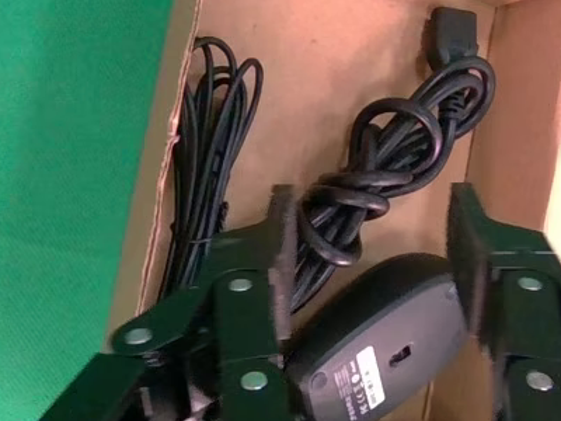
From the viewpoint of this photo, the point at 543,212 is 27.8 cm away.
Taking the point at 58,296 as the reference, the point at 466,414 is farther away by 5.3 cm.
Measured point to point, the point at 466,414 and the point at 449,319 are 5.6 cm apart.
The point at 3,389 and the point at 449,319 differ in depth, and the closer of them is the point at 3,389.
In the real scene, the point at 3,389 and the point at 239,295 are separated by 15.0 cm, point to point.
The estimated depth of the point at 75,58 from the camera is 22.9 cm.
